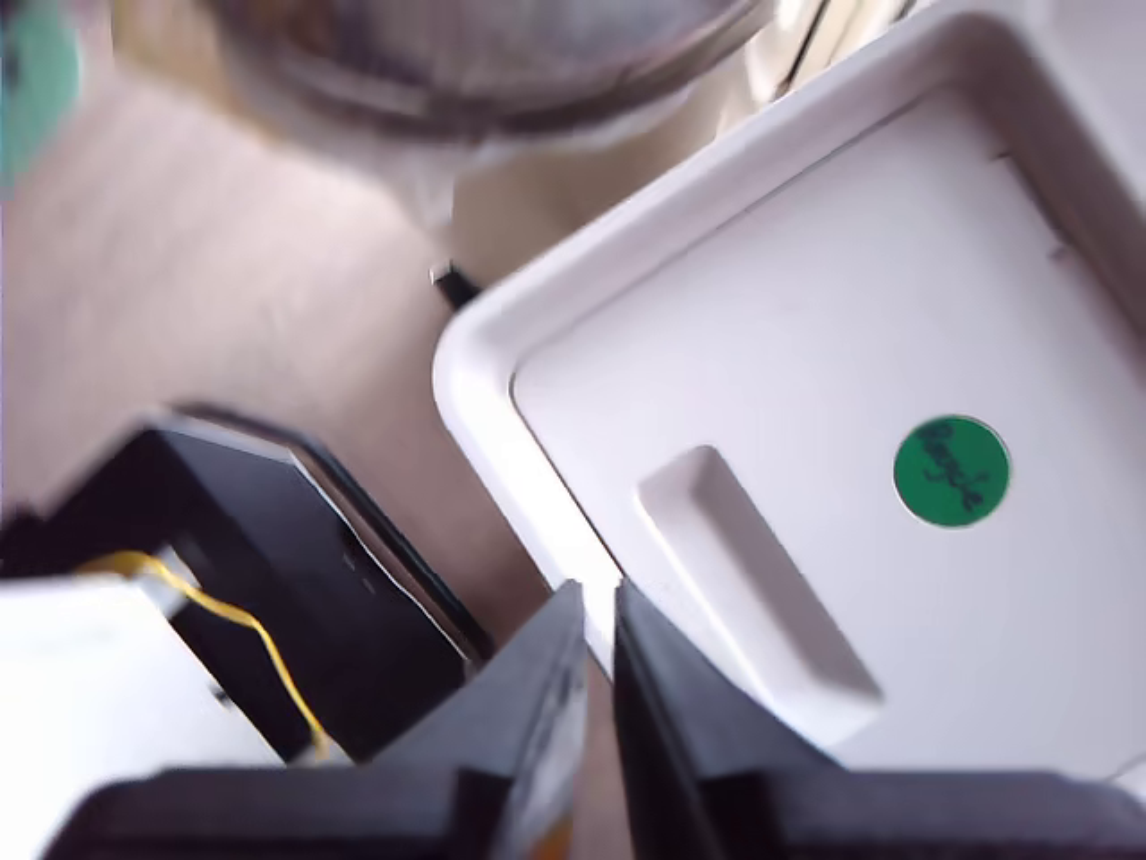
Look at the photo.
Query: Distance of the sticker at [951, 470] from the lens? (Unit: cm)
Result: Somewhere near 25.6 cm.
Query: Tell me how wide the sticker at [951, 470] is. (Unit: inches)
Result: The sticker at [951, 470]: about 1.4 in.
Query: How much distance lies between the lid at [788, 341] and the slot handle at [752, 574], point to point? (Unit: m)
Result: Somewhere around 0.075 m.
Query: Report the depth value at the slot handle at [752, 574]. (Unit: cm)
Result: Approximately 26.1 cm.
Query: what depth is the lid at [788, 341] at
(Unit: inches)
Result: 10.2 in.
